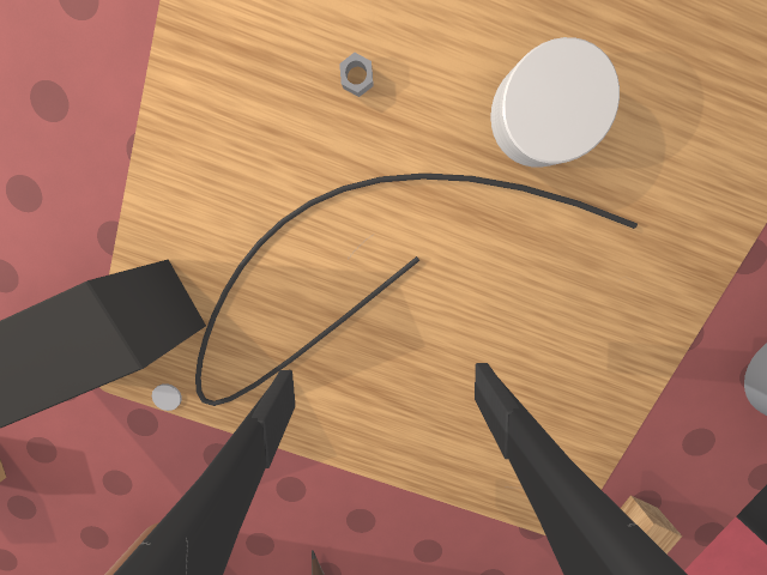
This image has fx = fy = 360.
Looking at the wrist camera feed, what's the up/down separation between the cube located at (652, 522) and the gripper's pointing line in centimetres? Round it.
Just 12 centimeters down.
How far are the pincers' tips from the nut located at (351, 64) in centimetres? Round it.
It measures 16 centimeters.
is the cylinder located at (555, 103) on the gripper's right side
Yes
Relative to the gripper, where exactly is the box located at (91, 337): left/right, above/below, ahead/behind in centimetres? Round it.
13 centimeters left, 2 centimeters up and 2 centimeters forward, gripper frame.
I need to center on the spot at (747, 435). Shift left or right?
Going by the photo, right.
